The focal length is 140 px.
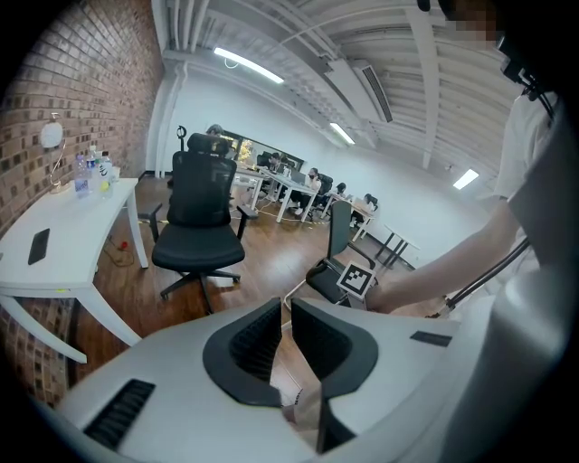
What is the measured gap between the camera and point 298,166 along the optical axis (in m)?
4.665

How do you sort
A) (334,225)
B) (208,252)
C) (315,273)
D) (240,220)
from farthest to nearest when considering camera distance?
(240,220) > (315,273) > (334,225) > (208,252)

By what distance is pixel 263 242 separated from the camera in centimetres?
183.7

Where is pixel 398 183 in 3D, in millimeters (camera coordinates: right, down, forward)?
(3395, -1299, 3270)

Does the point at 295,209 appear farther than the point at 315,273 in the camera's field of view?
Yes

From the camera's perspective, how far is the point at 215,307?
34.51 inches

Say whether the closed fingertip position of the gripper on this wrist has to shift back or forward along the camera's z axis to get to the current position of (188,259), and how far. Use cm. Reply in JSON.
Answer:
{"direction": "forward", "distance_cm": 47.6}

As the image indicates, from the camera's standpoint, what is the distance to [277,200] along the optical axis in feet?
11.436

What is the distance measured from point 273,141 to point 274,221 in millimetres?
2642

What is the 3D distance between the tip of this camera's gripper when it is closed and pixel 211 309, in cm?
98.8

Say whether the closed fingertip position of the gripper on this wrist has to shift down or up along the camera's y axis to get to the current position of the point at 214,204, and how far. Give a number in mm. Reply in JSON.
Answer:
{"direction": "up", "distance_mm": 222}

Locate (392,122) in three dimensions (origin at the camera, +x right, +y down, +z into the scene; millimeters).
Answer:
(2533, -2459, 2233)

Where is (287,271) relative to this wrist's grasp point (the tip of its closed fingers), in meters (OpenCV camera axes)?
(0.021, 0.467, 1.405)

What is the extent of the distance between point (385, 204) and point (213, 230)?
14.967ft

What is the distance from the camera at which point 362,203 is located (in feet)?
10.961

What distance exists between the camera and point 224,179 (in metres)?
1.020

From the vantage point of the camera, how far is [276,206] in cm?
321.9

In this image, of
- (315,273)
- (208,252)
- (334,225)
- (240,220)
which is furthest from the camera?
(240,220)

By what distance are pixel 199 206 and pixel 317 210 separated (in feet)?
11.675

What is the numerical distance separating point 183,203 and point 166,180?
249.7cm

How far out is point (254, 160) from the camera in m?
3.760

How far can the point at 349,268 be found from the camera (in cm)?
27.1

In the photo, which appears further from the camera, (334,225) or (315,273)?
(315,273)

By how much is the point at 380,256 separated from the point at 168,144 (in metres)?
5.571

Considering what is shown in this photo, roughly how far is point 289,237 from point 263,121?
319.1 cm

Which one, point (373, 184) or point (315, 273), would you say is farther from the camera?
point (373, 184)

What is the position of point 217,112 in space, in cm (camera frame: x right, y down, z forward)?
(-152.3, -259.6, 236.6)
